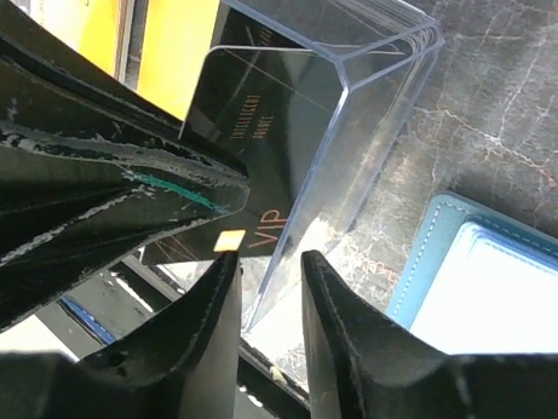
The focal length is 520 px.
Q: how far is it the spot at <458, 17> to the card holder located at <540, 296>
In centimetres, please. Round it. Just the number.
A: 8
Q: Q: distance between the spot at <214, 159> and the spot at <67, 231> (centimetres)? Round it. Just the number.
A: 4
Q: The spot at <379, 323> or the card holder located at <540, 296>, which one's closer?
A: spot at <379, 323>
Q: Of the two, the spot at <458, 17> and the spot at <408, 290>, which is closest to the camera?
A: spot at <458, 17>
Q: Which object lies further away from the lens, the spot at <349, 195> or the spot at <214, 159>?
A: spot at <349, 195>
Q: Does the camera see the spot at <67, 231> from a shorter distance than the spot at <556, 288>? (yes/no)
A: Yes
